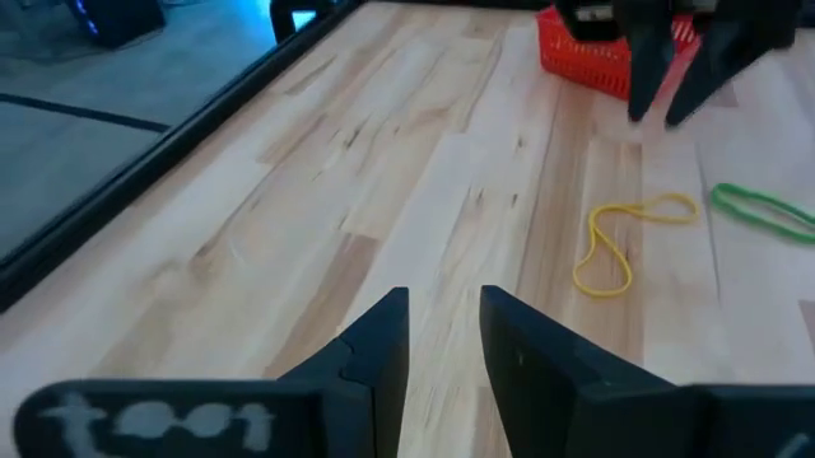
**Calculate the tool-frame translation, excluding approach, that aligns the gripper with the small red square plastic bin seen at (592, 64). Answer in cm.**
The gripper should go 17.3 centimeters right and 7.6 centimeters up.

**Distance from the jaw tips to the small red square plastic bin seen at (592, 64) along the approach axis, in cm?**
It's 35.1 centimeters.

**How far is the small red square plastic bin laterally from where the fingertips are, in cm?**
17.3 centimeters right or so.

